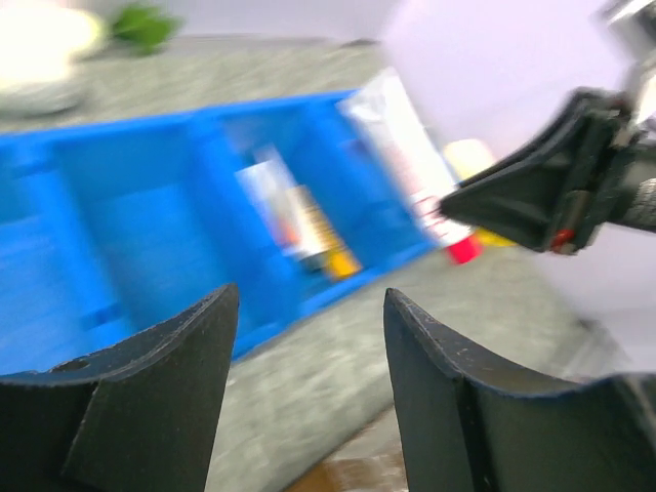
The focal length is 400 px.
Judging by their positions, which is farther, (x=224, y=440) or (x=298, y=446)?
(x=298, y=446)

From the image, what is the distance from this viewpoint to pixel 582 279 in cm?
71.7

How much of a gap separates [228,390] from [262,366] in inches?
1.78

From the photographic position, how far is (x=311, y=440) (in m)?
0.425

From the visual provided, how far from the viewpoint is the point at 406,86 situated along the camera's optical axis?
2.793ft

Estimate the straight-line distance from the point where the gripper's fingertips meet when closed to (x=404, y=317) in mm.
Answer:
46

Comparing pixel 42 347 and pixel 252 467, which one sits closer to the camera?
pixel 42 347

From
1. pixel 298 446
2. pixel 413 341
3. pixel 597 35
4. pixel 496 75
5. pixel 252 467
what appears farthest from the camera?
pixel 496 75

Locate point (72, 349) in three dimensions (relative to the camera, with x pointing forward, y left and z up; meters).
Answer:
(0.363, 0.233, -0.092)

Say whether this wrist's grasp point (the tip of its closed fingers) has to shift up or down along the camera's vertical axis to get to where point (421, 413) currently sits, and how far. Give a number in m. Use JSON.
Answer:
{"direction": "down", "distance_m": 0.020}

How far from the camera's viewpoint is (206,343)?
0.112m

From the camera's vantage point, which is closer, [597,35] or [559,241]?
[559,241]

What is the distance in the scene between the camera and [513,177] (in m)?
0.270

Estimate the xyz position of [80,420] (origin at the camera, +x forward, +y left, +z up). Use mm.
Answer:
(56, 35, -24)

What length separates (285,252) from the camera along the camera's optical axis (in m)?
0.386

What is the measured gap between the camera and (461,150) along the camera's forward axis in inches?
27.62

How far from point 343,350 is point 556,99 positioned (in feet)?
1.767

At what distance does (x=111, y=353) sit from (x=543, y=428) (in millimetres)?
82

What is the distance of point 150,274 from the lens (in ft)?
1.399

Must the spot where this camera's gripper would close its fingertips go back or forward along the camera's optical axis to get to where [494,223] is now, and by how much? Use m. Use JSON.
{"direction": "forward", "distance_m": 0.143}

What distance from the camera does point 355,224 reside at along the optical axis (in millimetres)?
499

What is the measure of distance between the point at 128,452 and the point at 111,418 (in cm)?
1.1

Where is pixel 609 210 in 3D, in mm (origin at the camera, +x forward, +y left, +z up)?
(252, -179, 24)

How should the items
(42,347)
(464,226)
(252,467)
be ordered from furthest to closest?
(252,467), (42,347), (464,226)

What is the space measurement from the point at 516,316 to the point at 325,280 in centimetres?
36.0

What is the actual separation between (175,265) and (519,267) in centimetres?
60.0

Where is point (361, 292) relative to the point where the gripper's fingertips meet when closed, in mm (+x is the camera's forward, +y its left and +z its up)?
(397, -53, -42)
